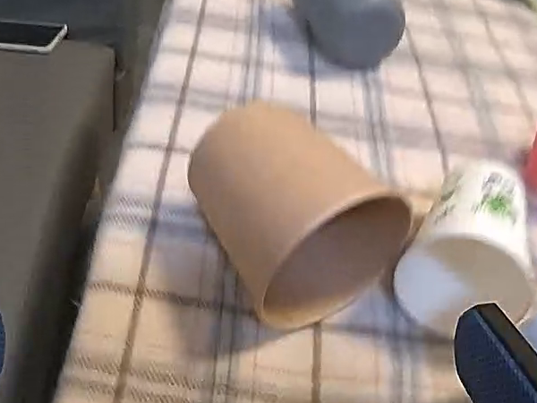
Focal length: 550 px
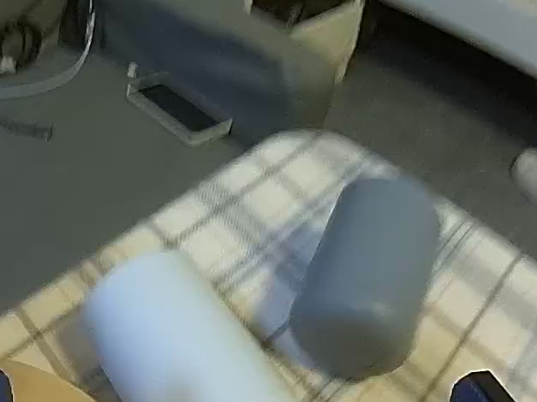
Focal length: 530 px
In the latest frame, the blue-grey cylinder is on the right.
